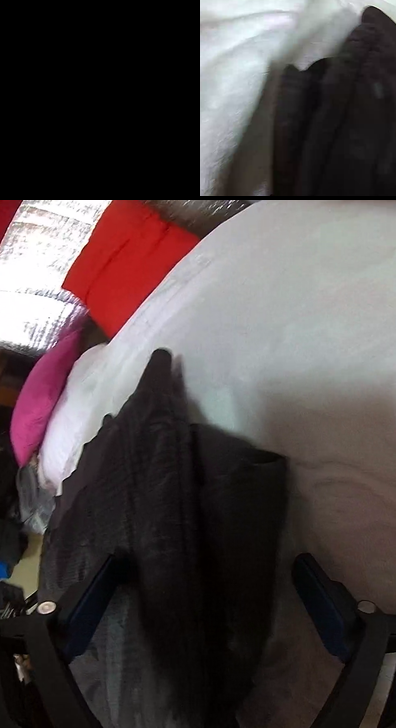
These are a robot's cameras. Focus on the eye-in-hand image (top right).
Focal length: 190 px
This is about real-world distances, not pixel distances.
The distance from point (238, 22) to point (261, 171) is 10.0cm.
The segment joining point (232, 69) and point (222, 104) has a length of 2.2cm.
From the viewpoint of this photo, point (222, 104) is 10.0cm away.
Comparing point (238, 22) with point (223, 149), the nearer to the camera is point (223, 149).
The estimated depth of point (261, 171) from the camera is 9.9cm.
